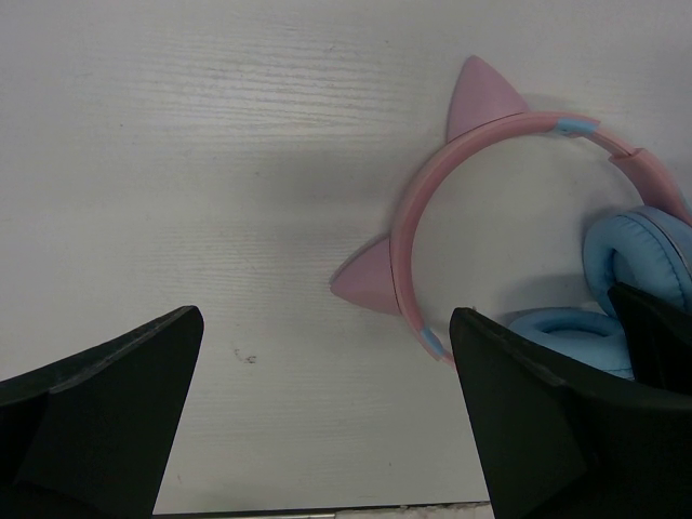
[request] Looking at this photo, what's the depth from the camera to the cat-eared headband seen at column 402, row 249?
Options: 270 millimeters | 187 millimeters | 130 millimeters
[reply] 270 millimeters
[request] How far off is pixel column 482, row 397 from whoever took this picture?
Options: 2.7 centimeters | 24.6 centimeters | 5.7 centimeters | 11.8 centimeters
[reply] 11.8 centimeters
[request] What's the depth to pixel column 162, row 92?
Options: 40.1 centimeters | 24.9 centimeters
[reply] 24.9 centimeters
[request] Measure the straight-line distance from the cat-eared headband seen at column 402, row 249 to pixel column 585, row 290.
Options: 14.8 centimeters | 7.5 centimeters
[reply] 14.8 centimeters
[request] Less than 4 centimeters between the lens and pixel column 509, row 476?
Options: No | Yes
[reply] No
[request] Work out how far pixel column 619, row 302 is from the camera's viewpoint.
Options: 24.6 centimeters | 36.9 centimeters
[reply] 24.6 centimeters
